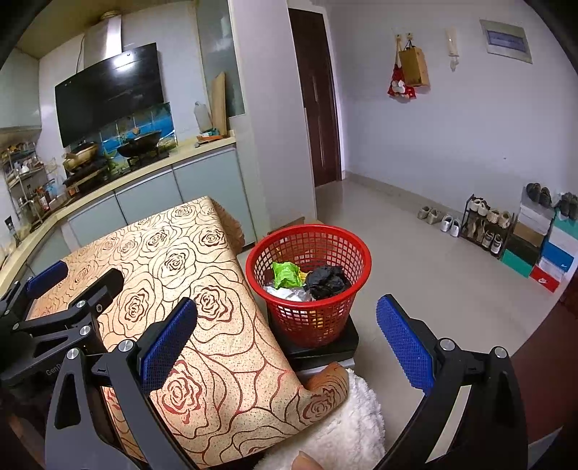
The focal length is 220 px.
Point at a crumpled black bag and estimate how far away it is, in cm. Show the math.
Pixel: (326, 280)
Opposite edges: (308, 290), (344, 271)
Size in pixels = √((344 − 308)² + (290 − 271)²) = 41 px
Physical size ≈ 6.8 cm
Distance = focal length × physical size ÷ size in pixels = 220 × 6.8 ÷ 41 = 36.5 cm
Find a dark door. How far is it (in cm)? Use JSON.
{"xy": [317, 101], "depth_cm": 195.6}
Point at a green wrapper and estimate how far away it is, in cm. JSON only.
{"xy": [286, 273], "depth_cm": 40.2}
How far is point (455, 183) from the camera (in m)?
1.383
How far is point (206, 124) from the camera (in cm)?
142.9
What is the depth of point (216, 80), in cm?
104.5
